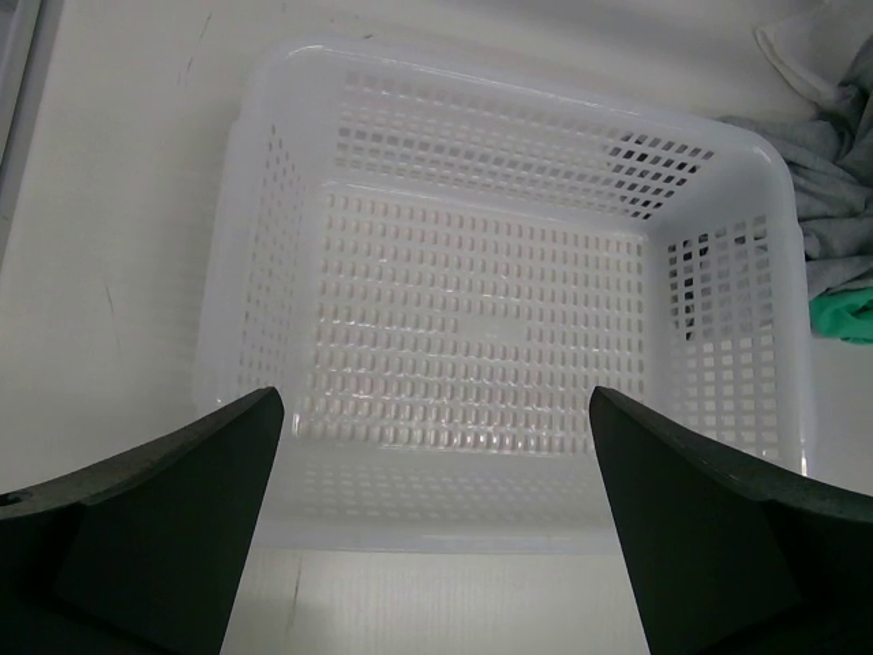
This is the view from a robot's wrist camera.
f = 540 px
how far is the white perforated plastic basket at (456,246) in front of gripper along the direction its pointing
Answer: That'd be 21.8 cm.
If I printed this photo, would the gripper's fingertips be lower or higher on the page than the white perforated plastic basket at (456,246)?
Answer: In the photo, the gripper's fingertips appear lower than the white perforated plastic basket at (456,246).
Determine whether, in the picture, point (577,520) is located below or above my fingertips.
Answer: Point (577,520) appears below the fingertips in the picture.
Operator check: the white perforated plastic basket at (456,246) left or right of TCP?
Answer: Right, that's it.
